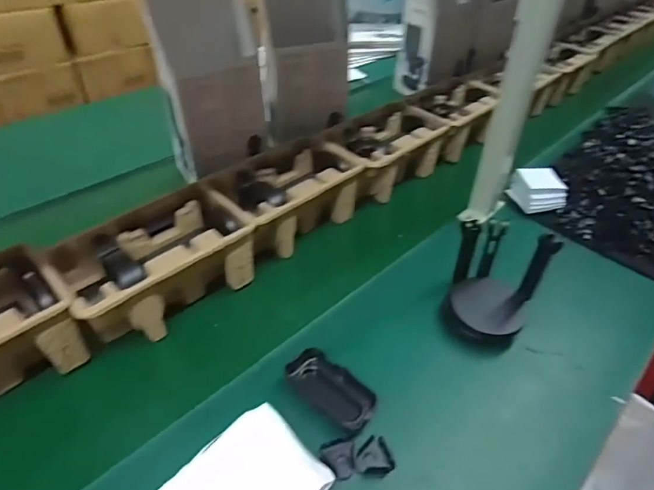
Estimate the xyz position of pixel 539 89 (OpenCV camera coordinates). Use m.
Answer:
(0.523, -0.383, 1.080)

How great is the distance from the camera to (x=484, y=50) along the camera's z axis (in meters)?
1.115

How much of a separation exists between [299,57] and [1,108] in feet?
4.201

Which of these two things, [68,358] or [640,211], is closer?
[68,358]

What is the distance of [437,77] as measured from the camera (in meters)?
1.237

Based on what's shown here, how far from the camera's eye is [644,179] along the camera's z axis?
80.7 cm

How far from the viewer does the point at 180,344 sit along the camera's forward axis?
26.56 inches

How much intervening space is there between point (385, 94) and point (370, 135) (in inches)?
19.43

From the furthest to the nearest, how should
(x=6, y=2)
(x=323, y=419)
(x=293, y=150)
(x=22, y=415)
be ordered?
(x=6, y=2) → (x=293, y=150) → (x=22, y=415) → (x=323, y=419)

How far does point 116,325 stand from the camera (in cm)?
57.6

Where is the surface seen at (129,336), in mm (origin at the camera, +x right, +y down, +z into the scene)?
(-264, 123, 632)

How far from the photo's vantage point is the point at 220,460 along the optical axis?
0.439m

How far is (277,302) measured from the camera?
0.731 m

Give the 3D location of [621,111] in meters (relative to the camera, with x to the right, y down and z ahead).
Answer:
(0.755, -0.343, 1.116)

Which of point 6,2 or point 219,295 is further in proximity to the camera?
point 6,2

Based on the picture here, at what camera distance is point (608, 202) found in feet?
2.516

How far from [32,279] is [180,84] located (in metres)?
0.363

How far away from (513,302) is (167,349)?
0.492 metres

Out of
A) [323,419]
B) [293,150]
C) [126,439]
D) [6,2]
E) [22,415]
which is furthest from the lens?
[6,2]

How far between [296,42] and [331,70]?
0.329 ft

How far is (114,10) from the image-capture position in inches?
64.61

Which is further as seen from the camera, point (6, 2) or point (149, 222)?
point (6, 2)

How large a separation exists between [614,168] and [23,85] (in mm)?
1780
